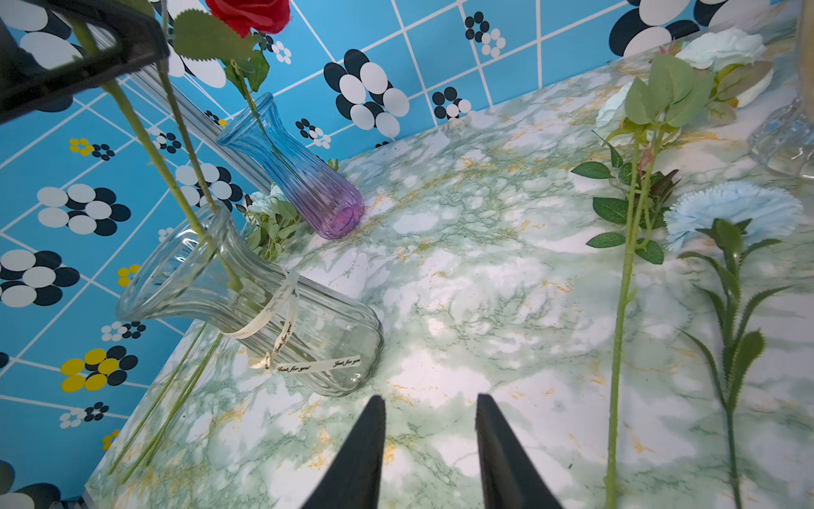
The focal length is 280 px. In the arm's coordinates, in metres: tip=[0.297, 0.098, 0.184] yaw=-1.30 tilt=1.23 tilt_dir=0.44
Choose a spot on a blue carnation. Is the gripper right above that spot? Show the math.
Blue carnation: at (736, 202)
Where the gripper would land: (529, 473)
Gap right in the image ≈ 0.184 m
Gap up in the image ≈ 0.129 m
Image right, in the arm's axes = (cos(yaw), sin(yaw)) = (cos(-1.30), sin(-1.30)) = (0.267, -0.964)
Image up, in the arm's axes = (-sin(yaw), cos(yaw)) = (0.964, 0.267)
Move = gap right × image right + gap up × image up = 0.184 × (0.267, -0.964) + 0.129 × (0.964, 0.267) = (0.173, -0.143) m
New position = tip + move = (0.297, 0.098) + (0.173, -0.143) = (0.470, -0.045) m
Length of the move = √(0.173² + (-0.143)²) = 0.224 m
Lined up (within 0.02 m)? 0.224 ≥ 0.02, so no
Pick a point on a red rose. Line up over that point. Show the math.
Red rose: at (255, 18)
Where the gripper would land: (529, 473)
Gap right in the image ≈ -0.107 m
Gap up in the image ≈ 0.267 m
Image right, in the arm's axes = (cos(yaw), sin(yaw)) = (cos(-1.30), sin(-1.30)) = (0.267, -0.964)
Image up, in the arm's axes = (-sin(yaw), cos(yaw)) = (0.964, 0.267)
Move = gap right × image right + gap up × image up = -0.107 × (0.267, -0.964) + 0.267 × (0.964, 0.267) = (0.229, 0.174) m
New position = tip + move = (0.297, 0.098) + (0.229, 0.174) = (0.526, 0.272) m
Length of the move = √(0.229² + 0.174²) = 0.288 m
Lined up to begin with (within 0.02 m)? 0.288 ≥ 0.02, so no
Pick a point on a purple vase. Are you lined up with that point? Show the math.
Purple vase: at (326, 200)
Where the gripper would land: (529, 473)
Gap right in the image ≈ -0.230 m
Gap up in the image ≈ 0.342 m
Image right, in the arm's axes = (cos(yaw), sin(yaw)) = (cos(-1.30), sin(-1.30)) = (0.267, -0.964)
Image up, in the arm's axes = (-sin(yaw), cos(yaw)) = (0.964, 0.267)
Move = gap right × image right + gap up × image up = -0.230 × (0.267, -0.964) + 0.342 × (0.964, 0.267) = (0.268, 0.313) m
New position = tip + move = (0.297, 0.098) + (0.268, 0.313) = (0.565, 0.411) m
Length of the move = √(0.268² + 0.313²) = 0.412 m
Lined up (within 0.02 m)? 0.412 ≥ 0.02, so no
